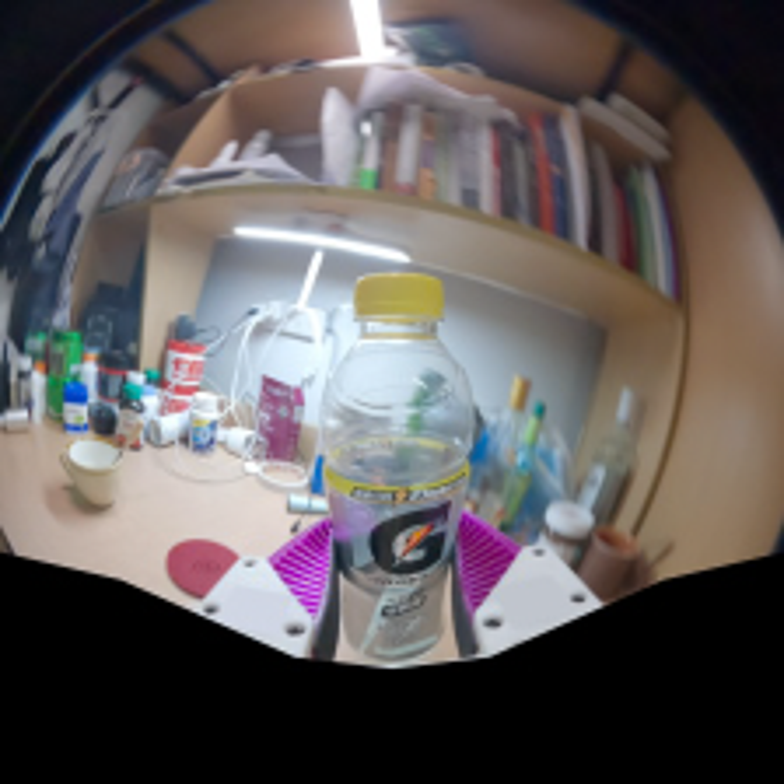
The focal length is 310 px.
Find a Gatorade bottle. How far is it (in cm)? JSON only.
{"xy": [397, 411], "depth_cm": 9.3}
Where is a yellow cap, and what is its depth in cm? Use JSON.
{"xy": [397, 295], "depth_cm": 9.5}
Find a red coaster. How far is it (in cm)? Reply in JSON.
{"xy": [194, 568], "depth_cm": 22.1}
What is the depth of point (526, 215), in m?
0.37
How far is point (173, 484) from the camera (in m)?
0.36
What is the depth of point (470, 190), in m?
0.38
